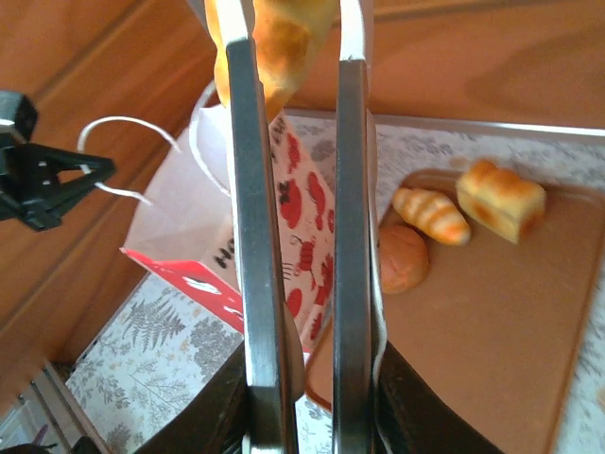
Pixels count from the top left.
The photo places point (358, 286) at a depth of 3 in.
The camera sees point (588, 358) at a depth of 15 in.
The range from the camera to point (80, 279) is 28 in.
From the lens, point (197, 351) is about 23 in away.
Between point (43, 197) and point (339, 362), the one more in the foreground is point (339, 362).
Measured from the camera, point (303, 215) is 17 in away.
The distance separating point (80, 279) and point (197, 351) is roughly 12 in.
